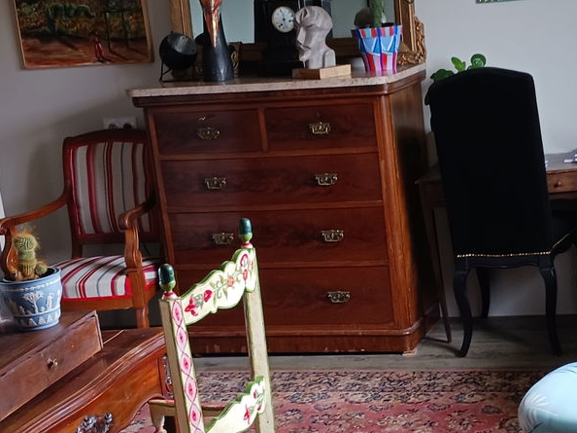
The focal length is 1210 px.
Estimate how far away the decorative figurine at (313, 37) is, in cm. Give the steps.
Edges: (312, 5), (317, 68)
Real span ~ 23.6 cm
Span in the image = sqrt((317 - 312)**2 + (68 - 5)**2) = 63 px
Distance = focal length * real span / span in the image = 1210 * 23.6 / 63 = 453.3 cm
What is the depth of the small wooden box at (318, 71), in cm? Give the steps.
Edges: (292, 75), (352, 71)
Real span ~ 22.6 cm
Span in the image = sqrt((352 - 292)**2 + (75 - 71)**2) = 60 px
Distance = focal length * real span / span in the image = 1210 * 22.6 / 60 = 455.8 cm
